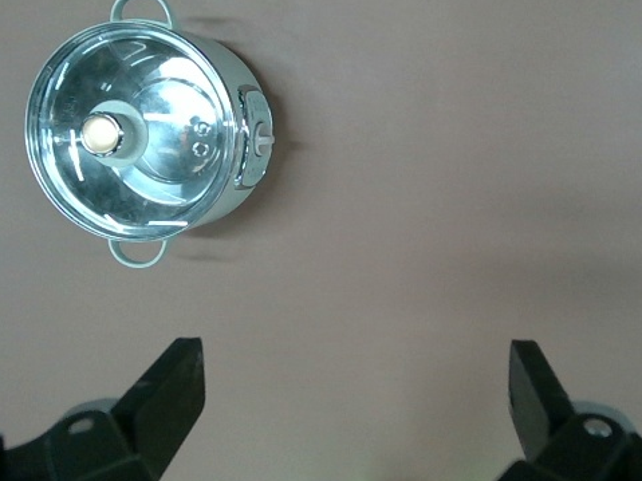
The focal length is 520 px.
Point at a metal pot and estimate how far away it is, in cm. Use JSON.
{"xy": [189, 122], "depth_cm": 64.3}
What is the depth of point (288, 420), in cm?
72.4
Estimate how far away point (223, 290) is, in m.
0.71
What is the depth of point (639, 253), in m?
0.67
